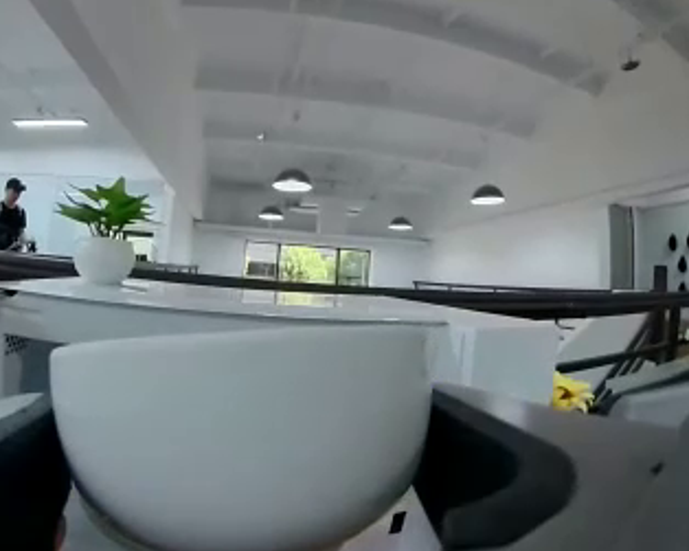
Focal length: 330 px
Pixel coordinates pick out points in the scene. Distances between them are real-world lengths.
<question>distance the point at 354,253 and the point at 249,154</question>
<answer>Around 2.65 m, point to point.</answer>
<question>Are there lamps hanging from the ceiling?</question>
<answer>Yes, several dome-shaped lamps hang from the ceiling.</answer>
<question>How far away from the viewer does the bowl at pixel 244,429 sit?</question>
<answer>It's 0.05 m away.</answer>
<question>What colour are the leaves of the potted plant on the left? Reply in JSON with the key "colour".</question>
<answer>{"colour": "green"}</answer>
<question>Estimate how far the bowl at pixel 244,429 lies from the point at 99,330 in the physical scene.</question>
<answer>About 0.19 m, straight-line.</answer>
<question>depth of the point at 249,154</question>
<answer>Roughly 5.32 m.</answer>
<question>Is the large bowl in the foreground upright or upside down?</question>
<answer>The bowl is upright.</answer>
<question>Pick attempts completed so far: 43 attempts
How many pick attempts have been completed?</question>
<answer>43 attempts</answer>
